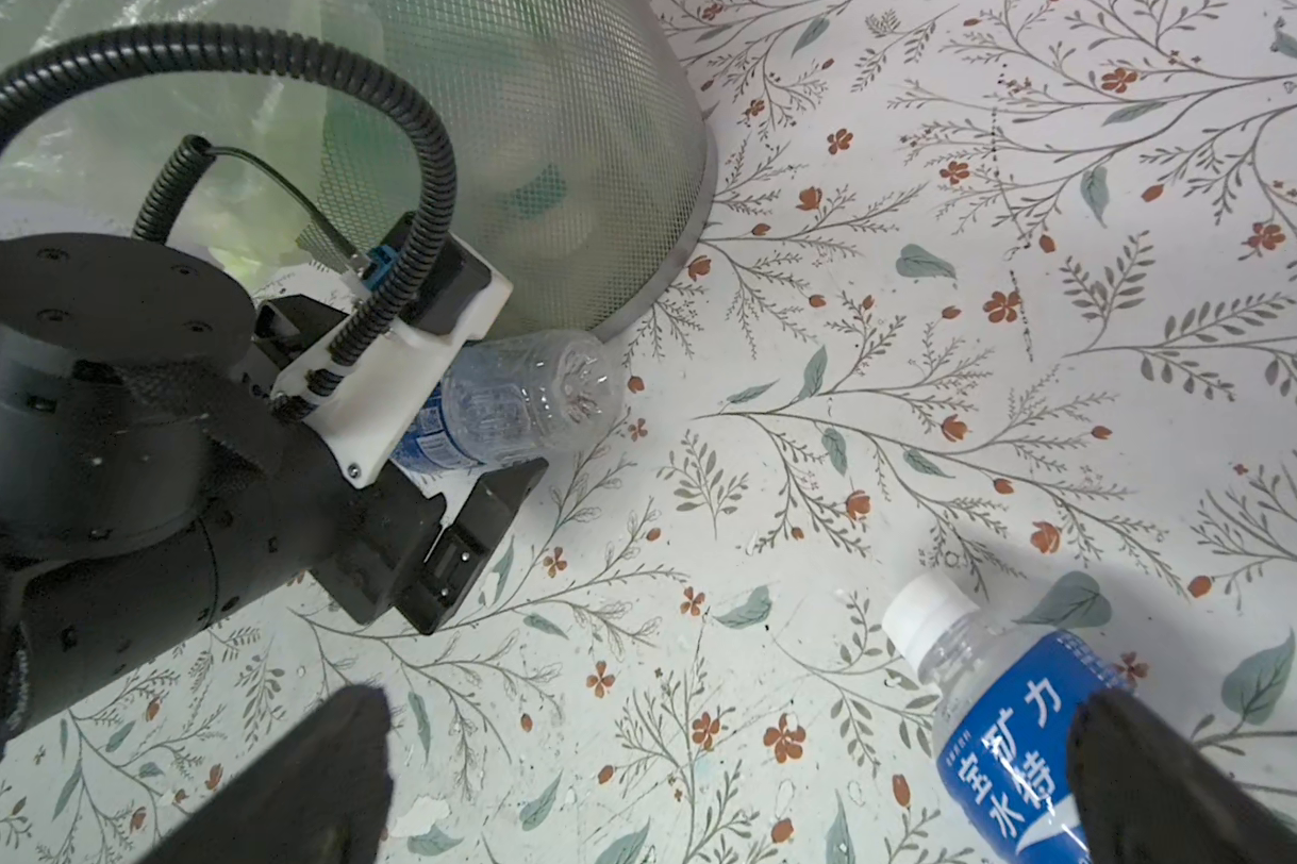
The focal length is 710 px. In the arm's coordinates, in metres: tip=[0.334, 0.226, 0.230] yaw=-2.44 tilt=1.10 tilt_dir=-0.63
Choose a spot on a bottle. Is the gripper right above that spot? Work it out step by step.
Bottle: pixel (1015, 674)
Going straight down, the gripper lands at: (957, 790)
Gap right in the picture ≈ 0.023 m
Gap up in the picture ≈ 0.027 m
Picture right, in the arm's axes = (cos(yaw), sin(yaw)) = (cos(-2.44), sin(-2.44)) = (-0.764, -0.645)
Picture up, in the arm's axes = (-sin(yaw), cos(yaw)) = (0.645, -0.764)
Move = gap right × picture right + gap up × picture up = 0.023 × (-0.764, -0.645) + 0.027 × (0.645, -0.764) = (0.000, -0.035) m
New position = tip + move = (0.334, 0.226) + (0.000, -0.035) = (0.334, 0.191) m
Length of the move = √(0.000² + (-0.035)²) = 0.035 m
Lined up (within 0.02 m)? 0.035 ≥ 0.02, so no
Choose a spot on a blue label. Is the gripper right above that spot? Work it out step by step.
Blue label: pixel (1001, 762)
Going straight down, the gripper lands at: (957, 790)
Gap right in the picture ≈ 0.015 m
Gap up in the picture ≈ 0.006 m
Picture right, in the arm's axes = (cos(yaw), sin(yaw)) = (cos(-2.44), sin(-2.44)) = (-0.764, -0.645)
Picture up, in the arm's axes = (-sin(yaw), cos(yaw)) = (0.645, -0.764)
Move = gap right × picture right + gap up × picture up = 0.015 × (-0.764, -0.645) + 0.006 × (0.645, -0.764) = (-0.008, -0.014) m
New position = tip + move = (0.334, 0.226) + (-0.008, -0.014) = (0.326, 0.212) m
Length of the move = √((-0.008)² + (-0.014)²) = 0.016 m
Lined up (within 0.02 m)? 0.016 < 0.02, so yes
